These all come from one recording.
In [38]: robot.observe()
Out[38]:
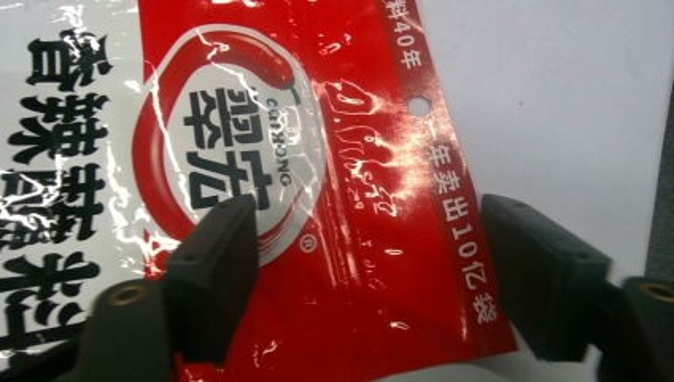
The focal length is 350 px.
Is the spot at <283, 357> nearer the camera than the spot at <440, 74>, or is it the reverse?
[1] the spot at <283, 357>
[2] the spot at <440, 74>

[1] the spot at <283, 357>

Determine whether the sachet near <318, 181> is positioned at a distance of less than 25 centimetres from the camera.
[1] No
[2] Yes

[2] Yes

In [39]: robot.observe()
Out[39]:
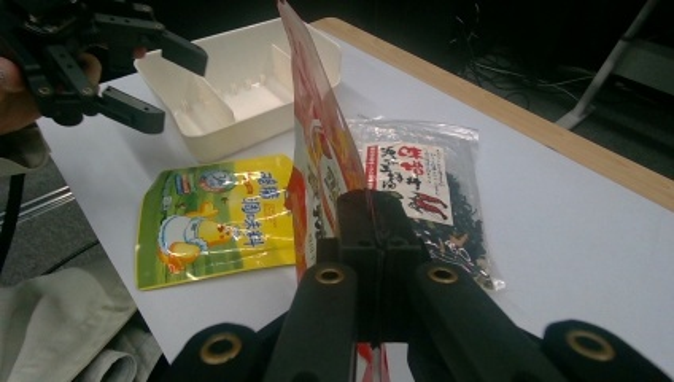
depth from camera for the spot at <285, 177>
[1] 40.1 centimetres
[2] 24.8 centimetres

[1] 40.1 centimetres

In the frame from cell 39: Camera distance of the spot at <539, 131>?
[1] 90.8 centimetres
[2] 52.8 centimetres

[2] 52.8 centimetres

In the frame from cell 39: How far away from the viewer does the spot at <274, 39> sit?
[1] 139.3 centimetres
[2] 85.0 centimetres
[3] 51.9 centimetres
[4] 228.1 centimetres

[3] 51.9 centimetres

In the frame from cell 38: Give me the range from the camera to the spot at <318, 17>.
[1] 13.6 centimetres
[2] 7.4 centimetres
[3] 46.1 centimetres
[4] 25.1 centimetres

[1] 13.6 centimetres

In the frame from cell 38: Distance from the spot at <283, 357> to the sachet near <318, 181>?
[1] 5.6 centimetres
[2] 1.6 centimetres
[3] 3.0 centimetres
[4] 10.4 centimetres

[1] 5.6 centimetres

